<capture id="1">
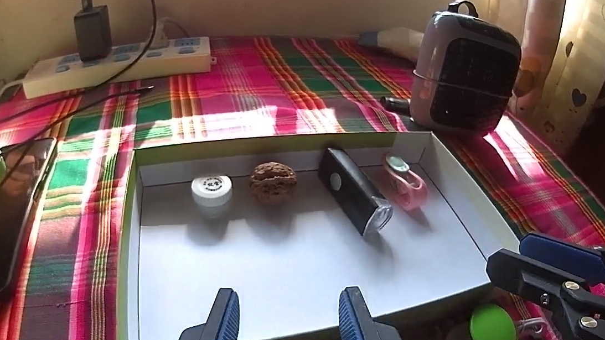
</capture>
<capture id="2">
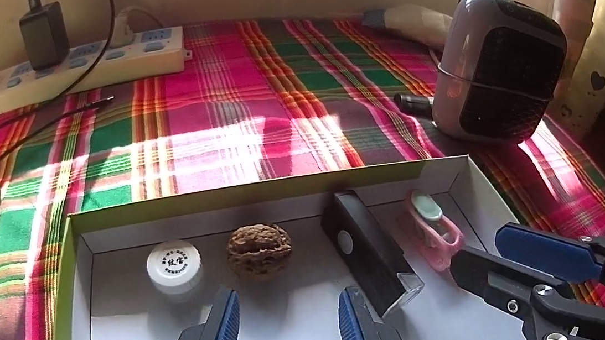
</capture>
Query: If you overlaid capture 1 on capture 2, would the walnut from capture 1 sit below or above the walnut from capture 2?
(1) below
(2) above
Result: 2
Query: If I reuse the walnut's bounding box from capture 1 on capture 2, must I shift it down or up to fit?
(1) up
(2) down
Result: 2
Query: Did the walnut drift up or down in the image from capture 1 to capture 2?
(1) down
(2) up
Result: 1
